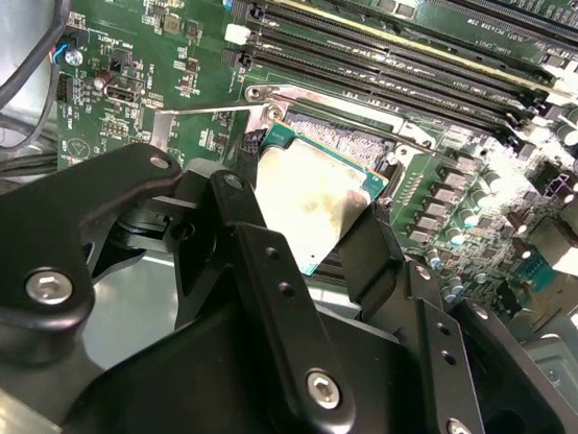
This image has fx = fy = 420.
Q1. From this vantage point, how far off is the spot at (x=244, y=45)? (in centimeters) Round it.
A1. 18 cm

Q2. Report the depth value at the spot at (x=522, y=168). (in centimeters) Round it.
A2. 23 cm

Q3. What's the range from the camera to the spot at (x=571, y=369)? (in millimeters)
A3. 230 mm

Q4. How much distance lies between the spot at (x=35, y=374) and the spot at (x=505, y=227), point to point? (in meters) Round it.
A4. 0.26 m

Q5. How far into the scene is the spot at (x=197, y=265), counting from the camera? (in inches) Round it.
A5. 4 in

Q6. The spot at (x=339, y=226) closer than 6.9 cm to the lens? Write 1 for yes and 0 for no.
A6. 0

